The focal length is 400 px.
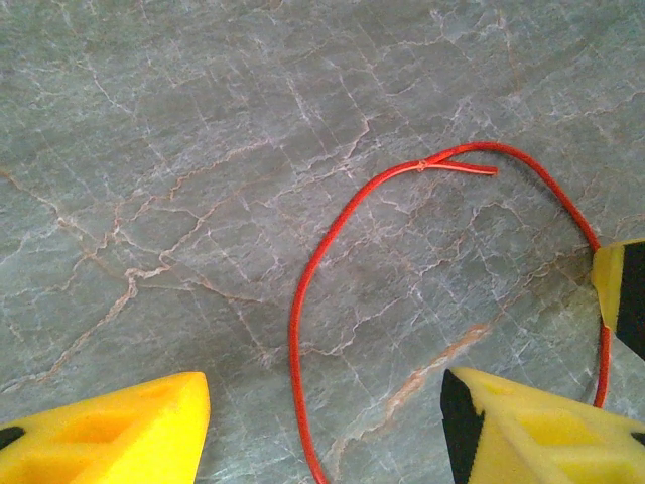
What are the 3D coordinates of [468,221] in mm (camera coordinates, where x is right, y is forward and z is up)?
(63, 166, 9)

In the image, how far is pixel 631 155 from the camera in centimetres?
19.1

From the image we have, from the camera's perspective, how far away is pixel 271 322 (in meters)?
0.142

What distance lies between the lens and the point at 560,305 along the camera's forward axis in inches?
6.71

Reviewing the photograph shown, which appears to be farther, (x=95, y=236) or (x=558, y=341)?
(x=558, y=341)

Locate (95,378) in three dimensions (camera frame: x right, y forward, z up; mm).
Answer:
(-72, 127, -44)

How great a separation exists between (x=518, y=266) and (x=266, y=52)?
136mm

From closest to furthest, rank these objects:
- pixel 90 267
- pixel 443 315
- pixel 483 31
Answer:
pixel 90 267, pixel 443 315, pixel 483 31

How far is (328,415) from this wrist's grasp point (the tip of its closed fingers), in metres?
0.056

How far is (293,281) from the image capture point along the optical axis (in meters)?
0.146

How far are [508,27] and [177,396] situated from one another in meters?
0.206

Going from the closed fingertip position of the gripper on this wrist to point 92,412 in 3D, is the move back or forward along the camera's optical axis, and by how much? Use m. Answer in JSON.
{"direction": "back", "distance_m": 0.022}

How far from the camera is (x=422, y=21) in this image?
0.570ft

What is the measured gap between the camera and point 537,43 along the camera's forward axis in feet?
0.613

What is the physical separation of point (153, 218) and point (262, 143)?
0.048m

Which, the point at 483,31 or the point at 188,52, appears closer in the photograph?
the point at 188,52

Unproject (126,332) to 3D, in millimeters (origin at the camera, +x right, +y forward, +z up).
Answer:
(-63, 131, -30)

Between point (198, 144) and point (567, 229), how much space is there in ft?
0.532

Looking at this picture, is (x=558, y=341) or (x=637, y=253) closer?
(x=637, y=253)

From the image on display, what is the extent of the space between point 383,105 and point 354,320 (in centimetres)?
8.8

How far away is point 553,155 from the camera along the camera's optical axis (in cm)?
18.0

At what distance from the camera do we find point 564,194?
0.177m

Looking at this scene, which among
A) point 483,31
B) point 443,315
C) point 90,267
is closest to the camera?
point 90,267

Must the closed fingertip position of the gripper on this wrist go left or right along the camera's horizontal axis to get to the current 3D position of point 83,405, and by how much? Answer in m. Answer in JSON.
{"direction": "left", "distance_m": 0.045}

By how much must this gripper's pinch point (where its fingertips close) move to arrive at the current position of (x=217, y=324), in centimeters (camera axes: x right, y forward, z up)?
(-3.6, 4.4, 0.6)

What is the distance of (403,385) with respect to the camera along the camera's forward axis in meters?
0.150
